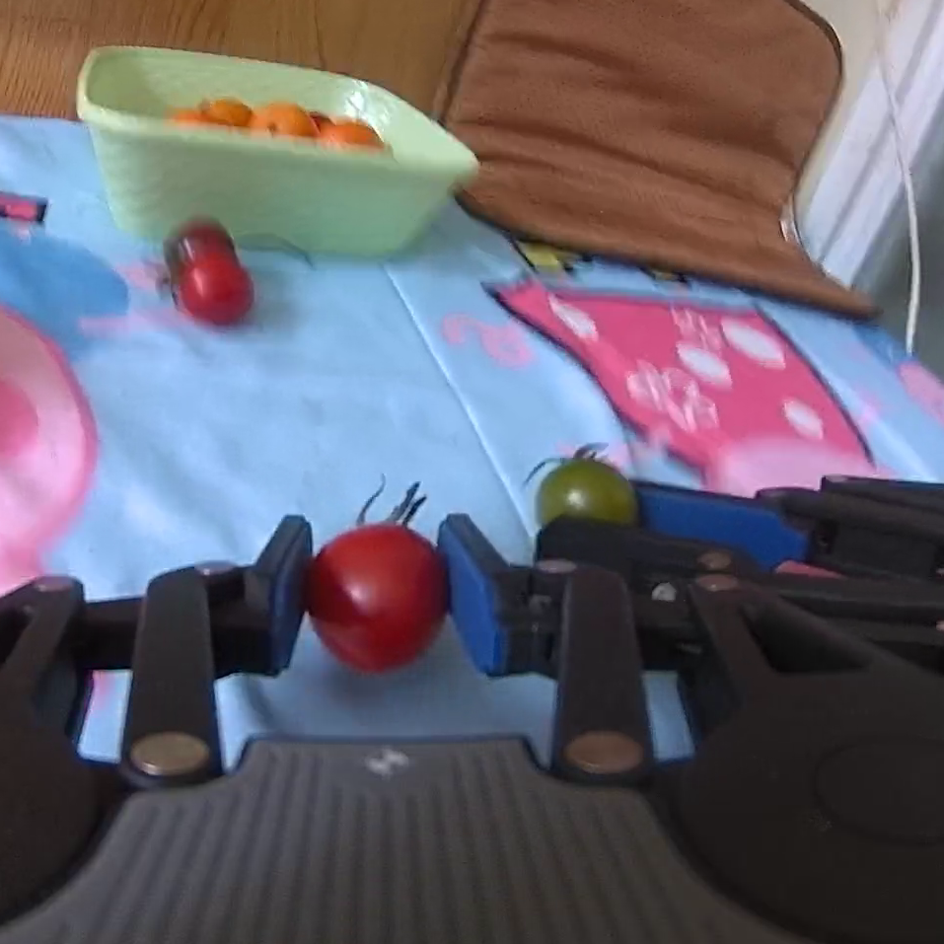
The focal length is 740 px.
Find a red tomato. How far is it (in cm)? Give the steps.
Position in the image: (377, 611)
Edges: (314, 630), (441, 558)
Size in pixels = √((441 - 314)² + (630 - 558)²) = 146 px
Actual size ≈ 2.8 cm
Distance from the camera = focal length × actual size / size in pixels = 740 × 2.8 / 146 = 14.2 cm
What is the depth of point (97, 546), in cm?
16.1
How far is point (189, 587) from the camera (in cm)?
9.7
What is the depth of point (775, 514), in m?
0.164
